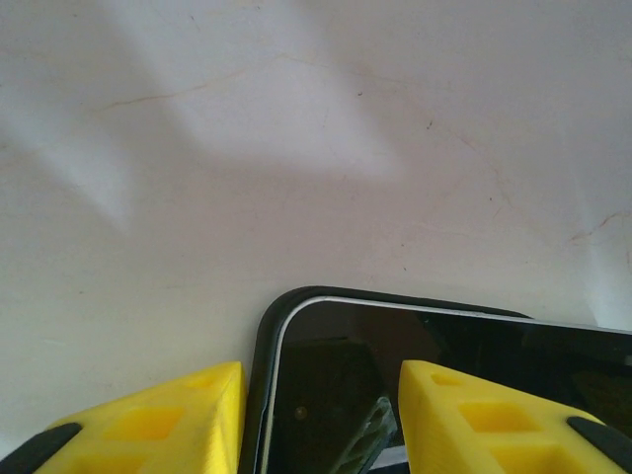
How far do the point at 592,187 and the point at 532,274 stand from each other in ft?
0.18

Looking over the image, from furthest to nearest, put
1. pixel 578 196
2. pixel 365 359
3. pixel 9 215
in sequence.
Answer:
1. pixel 578 196
2. pixel 365 359
3. pixel 9 215

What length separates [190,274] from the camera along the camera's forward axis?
0.323 feet

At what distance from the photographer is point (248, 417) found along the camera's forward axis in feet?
0.32

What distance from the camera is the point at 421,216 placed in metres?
0.13

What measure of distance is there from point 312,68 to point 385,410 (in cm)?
10.4

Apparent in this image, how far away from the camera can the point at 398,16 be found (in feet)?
0.45

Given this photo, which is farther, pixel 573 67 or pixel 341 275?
pixel 573 67

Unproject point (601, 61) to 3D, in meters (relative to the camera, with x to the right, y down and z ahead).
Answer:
(0.134, -0.082, 0.181)

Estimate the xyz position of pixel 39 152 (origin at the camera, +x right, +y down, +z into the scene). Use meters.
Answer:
(-0.064, -0.019, 0.089)

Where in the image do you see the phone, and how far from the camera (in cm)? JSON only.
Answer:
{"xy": [494, 365], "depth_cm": 12.4}

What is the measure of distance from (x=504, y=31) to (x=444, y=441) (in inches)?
6.34

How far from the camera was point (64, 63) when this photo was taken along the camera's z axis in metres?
0.09

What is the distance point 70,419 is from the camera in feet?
0.21

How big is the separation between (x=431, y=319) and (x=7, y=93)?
0.404 feet

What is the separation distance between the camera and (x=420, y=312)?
114 millimetres

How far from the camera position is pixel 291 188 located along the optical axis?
0.368 feet

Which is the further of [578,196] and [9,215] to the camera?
[578,196]
